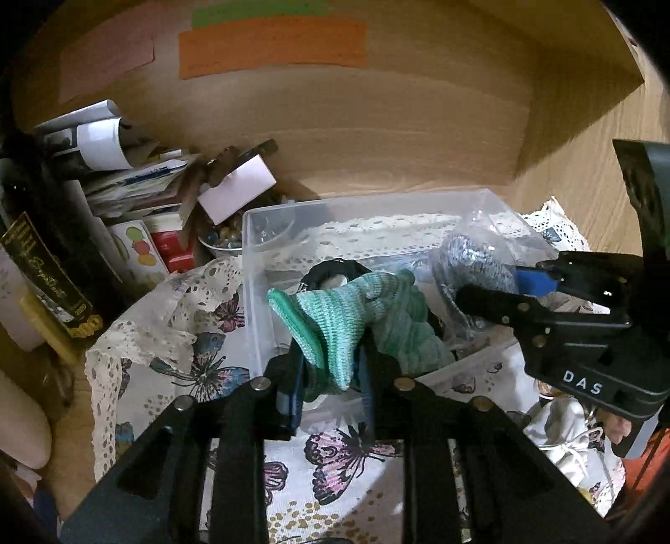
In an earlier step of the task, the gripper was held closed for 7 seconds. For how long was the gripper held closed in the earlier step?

The gripper was held closed for 7 seconds.

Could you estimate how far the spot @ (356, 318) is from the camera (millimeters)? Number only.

106

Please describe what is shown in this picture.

The picture shows black gripper jaws around a bunched knitted item at a clear box on a patterned, lace-edged cloth, with a second black device at the right and assorted household items at the left.

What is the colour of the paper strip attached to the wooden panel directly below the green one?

The paper strip is orange.

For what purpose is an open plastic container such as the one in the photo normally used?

It is normally used for storing and organising small items.

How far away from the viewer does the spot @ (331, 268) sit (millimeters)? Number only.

193

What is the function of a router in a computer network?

A router forwards data between different computer networks.

